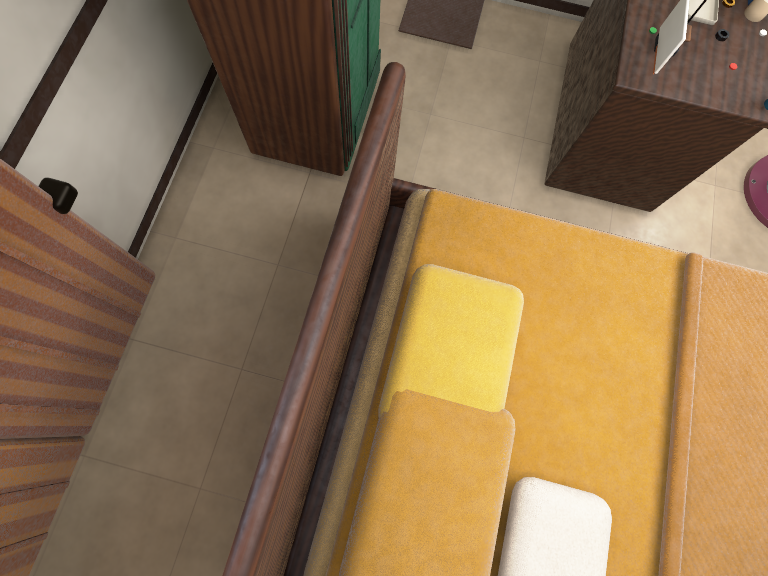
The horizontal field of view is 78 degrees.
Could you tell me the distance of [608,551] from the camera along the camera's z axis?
65.94 inches

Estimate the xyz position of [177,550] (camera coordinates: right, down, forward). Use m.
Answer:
(-0.975, 1.239, 2.241)

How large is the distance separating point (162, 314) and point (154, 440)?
646 millimetres

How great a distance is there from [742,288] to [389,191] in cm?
155.2

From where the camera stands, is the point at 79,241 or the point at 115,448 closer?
the point at 79,241

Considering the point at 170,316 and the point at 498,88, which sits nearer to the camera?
the point at 170,316

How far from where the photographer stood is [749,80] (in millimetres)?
2036

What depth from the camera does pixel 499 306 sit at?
5.751ft

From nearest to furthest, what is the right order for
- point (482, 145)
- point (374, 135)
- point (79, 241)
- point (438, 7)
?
point (374, 135)
point (79, 241)
point (482, 145)
point (438, 7)

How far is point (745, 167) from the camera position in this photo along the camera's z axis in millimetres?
2951

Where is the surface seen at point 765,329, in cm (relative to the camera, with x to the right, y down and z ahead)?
(154.0, 16.7, 191.6)

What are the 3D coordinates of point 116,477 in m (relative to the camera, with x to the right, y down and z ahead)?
(-1.306, 0.925, 2.318)

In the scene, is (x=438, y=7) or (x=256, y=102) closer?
(x=256, y=102)

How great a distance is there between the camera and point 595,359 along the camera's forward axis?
6.117 feet

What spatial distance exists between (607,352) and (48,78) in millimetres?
2340

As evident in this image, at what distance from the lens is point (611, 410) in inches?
71.33

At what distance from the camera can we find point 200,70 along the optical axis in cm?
276.1

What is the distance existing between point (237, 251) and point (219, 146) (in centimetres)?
68.7

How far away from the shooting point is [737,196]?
2.892m

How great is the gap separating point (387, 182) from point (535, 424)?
1.130 m

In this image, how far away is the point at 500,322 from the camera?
1.736 metres

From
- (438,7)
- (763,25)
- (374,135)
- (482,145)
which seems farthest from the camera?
(438,7)

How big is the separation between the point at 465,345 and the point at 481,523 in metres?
0.582
